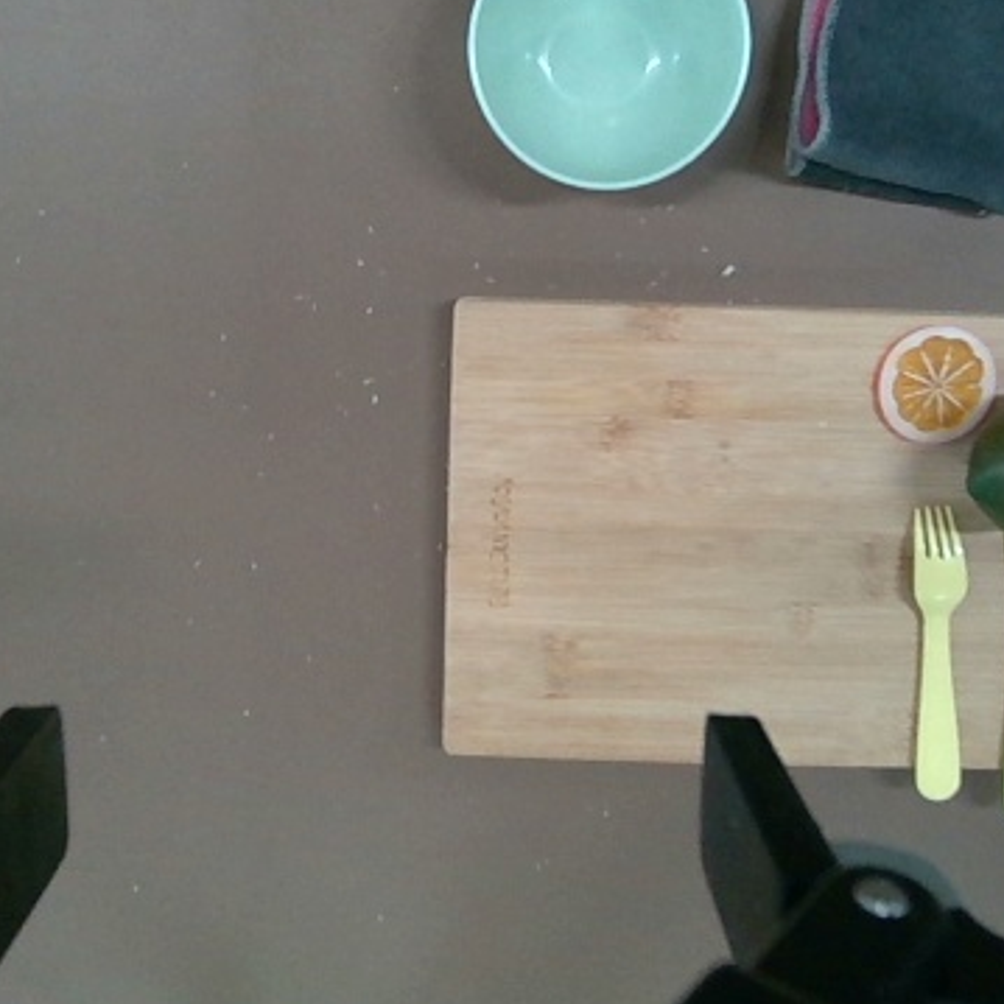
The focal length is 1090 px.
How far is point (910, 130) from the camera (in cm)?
47.9
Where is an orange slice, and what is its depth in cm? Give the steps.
Pixel: (935, 381)
Edge pixels: (876, 384), (994, 384)
Apparent size = 994 − 876 = 118 px
True size ≈ 5.6 cm
Distance = focal length × true size / apparent size = 1090 × 5.6 / 118 = 51.7 cm
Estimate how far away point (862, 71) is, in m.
0.481
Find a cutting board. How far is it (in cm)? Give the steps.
Pixel: (686, 493)
Edge pixels: (781, 753), (794, 311)
Apparent size = √((794 − 781)² + (753 − 311)²) = 442 px
True size ≈ 23.1 cm
Distance = focal length × true size / apparent size = 1090 × 23.1 / 442 = 57.0 cm
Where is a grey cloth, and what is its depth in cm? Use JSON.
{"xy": [927, 60], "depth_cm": 48.7}
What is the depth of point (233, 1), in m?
0.510
